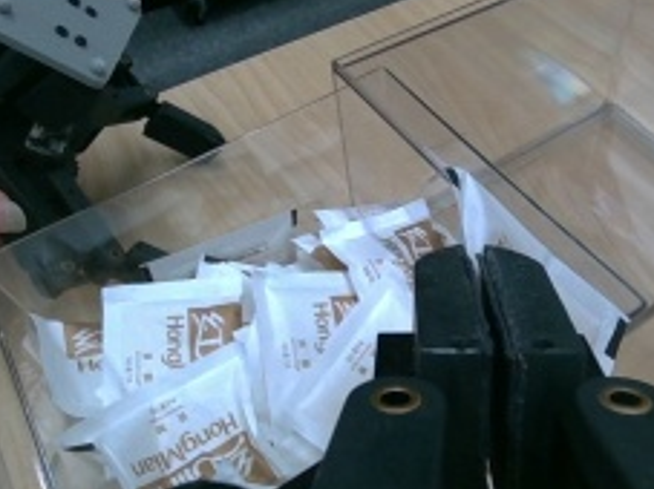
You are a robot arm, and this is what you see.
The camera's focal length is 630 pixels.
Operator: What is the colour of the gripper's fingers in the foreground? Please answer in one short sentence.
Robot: The gripper's fingers are black.
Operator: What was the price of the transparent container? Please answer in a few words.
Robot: The photo cannot show this.
Operator: Is pixel (257,450) more in the foreground than pixel (61,340)? Format: JSON
Robot: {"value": true}
Operator: How far from the camera would you say the sachets at (185,346) is (m)? Round it. Format: JSON
Robot: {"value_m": 0.23}
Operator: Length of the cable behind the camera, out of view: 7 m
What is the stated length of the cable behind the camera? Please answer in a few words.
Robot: 7 m
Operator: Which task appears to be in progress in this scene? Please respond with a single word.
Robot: Picking
